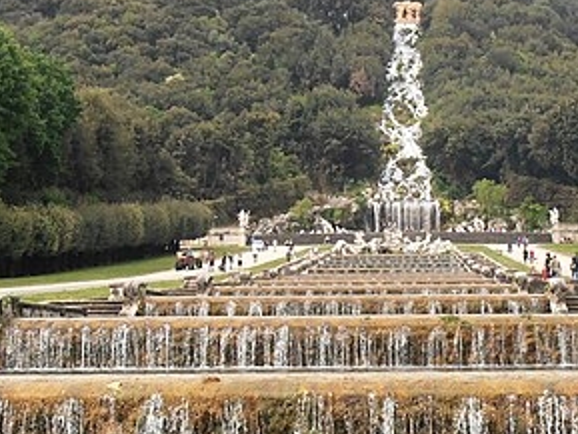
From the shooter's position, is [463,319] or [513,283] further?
[513,283]

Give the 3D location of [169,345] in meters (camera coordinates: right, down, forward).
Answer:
(-2.26, 2.41, 34.43)

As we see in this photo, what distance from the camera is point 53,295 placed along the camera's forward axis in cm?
5165

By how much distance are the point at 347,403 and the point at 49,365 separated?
12624 millimetres

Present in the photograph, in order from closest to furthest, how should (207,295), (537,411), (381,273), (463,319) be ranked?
(537,411)
(463,319)
(207,295)
(381,273)

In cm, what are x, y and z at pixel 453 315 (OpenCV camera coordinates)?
(324, 193, 3594)

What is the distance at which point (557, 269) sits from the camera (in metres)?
65.6

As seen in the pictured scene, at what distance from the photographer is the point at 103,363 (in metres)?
34.1

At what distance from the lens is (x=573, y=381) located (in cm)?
2278

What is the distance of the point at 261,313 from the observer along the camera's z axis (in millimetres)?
40604

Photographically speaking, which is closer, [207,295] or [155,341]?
[155,341]

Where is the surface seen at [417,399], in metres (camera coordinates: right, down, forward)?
(1.58, 2.25, 22.49)

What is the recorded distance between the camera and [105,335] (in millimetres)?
34303

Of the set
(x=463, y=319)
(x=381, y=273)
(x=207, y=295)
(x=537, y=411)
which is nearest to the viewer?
(x=537, y=411)

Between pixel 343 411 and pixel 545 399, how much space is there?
2507 mm

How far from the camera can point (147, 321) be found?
3441 centimetres

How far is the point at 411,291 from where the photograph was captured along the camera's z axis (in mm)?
46123

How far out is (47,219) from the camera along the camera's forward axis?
80.1 meters

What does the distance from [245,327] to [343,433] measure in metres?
11.7

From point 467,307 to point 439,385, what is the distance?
17.3 meters

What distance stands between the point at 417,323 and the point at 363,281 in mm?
24288

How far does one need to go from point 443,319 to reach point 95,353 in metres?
6.52

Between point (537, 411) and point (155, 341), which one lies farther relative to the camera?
point (155, 341)
